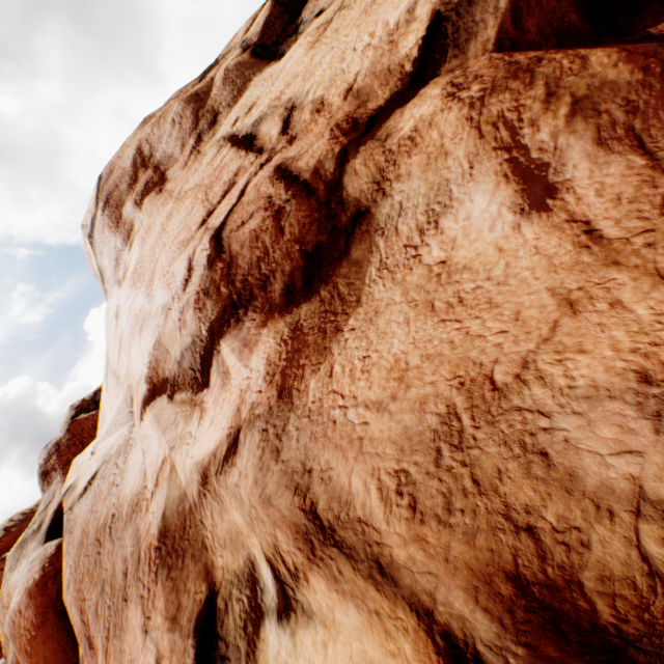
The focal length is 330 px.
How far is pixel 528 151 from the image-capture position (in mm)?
2387

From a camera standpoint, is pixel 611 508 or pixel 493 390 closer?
pixel 611 508

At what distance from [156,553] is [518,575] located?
3.28 meters

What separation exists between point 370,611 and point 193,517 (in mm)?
2030

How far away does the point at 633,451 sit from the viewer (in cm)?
131

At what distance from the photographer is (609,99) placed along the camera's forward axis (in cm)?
221

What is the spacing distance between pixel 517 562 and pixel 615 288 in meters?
1.42

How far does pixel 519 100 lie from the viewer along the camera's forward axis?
248 cm

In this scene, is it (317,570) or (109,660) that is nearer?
(317,570)

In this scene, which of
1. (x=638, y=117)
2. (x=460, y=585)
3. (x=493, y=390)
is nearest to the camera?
(x=460, y=585)

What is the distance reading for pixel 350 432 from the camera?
2.12 metres

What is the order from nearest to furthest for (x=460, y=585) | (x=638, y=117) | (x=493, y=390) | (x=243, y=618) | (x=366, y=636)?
(x=460, y=585), (x=493, y=390), (x=366, y=636), (x=638, y=117), (x=243, y=618)

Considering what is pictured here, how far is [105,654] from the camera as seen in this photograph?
3373 mm

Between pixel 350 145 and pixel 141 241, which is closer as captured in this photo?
pixel 350 145

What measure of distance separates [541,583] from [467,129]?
2958 millimetres

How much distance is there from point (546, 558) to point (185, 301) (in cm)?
391

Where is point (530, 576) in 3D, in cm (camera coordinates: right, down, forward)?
(77, 95, 129)

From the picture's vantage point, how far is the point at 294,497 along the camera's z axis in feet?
6.82

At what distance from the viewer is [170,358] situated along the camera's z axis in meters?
4.16

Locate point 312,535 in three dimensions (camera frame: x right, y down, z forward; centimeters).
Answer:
(-11, 122, 199)

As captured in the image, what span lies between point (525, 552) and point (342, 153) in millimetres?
3449

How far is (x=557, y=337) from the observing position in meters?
1.74

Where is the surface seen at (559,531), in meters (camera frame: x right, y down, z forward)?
(0.88, 0.78, 1.29)
